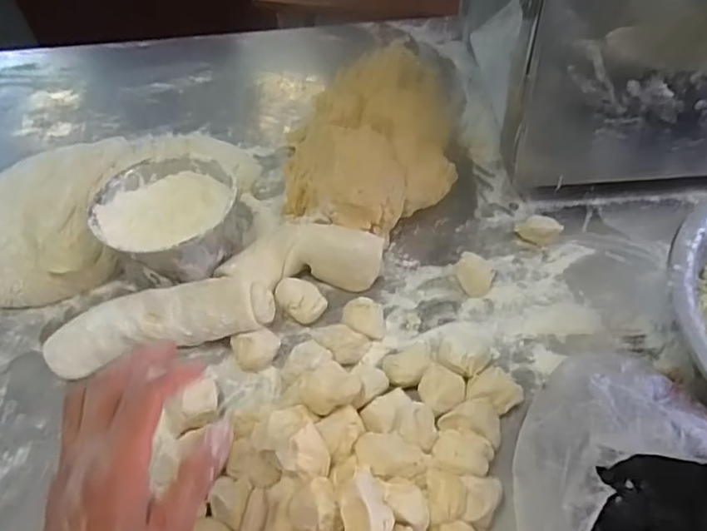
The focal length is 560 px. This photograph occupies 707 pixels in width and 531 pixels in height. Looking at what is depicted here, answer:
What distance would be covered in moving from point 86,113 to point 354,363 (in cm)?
65.9

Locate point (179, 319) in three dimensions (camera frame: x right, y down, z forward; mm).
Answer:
(-172, 53, 552)

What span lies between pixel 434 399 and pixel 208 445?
22.1 centimetres

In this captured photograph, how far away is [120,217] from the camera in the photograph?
61.5 cm

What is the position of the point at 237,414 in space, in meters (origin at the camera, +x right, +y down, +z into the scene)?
(-0.103, 0.132, 0.496)

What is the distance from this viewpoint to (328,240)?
0.60 metres

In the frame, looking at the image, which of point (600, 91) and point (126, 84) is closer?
point (600, 91)

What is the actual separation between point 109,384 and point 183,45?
0.85 m

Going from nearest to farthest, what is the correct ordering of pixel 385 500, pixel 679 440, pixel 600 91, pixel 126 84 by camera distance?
pixel 679 440, pixel 385 500, pixel 600 91, pixel 126 84

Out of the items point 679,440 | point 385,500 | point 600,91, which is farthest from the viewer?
point 600,91

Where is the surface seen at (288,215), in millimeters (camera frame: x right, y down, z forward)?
(-78, -59, 672)

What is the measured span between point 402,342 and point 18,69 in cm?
91.1

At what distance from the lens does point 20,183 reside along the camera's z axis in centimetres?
66.5

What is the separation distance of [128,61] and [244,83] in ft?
0.80

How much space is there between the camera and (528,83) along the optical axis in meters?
0.58

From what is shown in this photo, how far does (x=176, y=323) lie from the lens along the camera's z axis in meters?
0.55

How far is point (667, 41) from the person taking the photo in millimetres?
544

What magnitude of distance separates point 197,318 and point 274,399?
0.363 ft

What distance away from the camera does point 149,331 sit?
547 mm

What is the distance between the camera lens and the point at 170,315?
21.77 inches

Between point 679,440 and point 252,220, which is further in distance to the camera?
point 252,220

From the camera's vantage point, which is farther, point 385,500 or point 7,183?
point 7,183

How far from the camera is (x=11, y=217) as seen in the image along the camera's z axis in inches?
24.82
